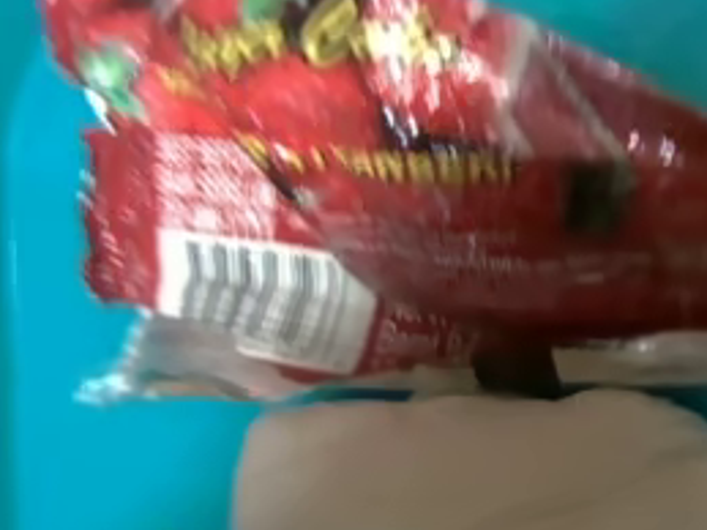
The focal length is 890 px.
the point at <132, 353> camera distance:
132mm
viewer distance to the point at <670, 520>:
88mm
the point at <348, 151> camera depth:
100mm
the point at <459, 165> z-depth:
93mm
